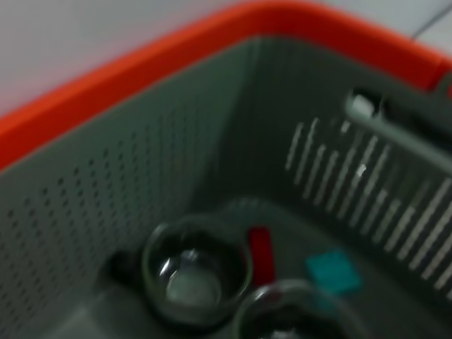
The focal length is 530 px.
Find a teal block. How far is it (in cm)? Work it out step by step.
Location: (332, 270)
Opposite edges: (326, 252), (340, 294)
Apparent span = sqrt((340 - 326)^2 + (294 - 252)^2) = 44 px
Physical span: about 3.3 cm
Distance = focal length * physical span / apparent span = 530 * 3.3 / 44 = 39.8 cm
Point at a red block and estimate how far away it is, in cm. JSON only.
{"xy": [261, 254], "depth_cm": 40.2}
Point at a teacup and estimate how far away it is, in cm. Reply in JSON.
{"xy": [192, 277], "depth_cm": 39.6}
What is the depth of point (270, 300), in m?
0.317
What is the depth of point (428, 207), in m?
0.341
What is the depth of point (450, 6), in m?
0.667
